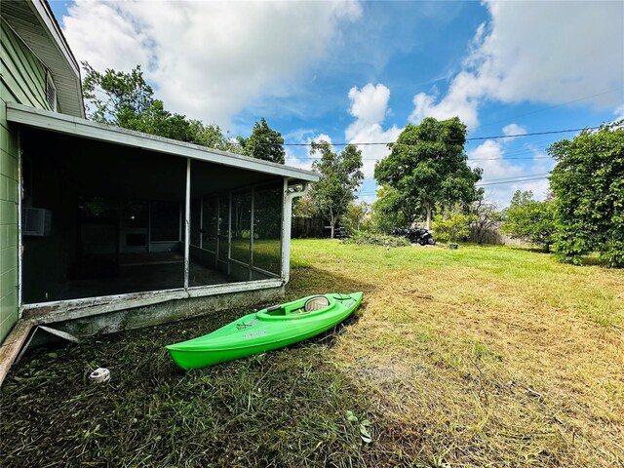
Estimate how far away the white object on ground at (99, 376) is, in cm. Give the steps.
Endpoints: (89, 375), (110, 375)
Physical span ≈ 18.2 cm
Span in the image = 110 − 89 = 21 px
Focal length ≈ 250 px
Distance = focal length × physical span ÷ span in the image = 250 × 18.2 ÷ 21 = 216.7 cm
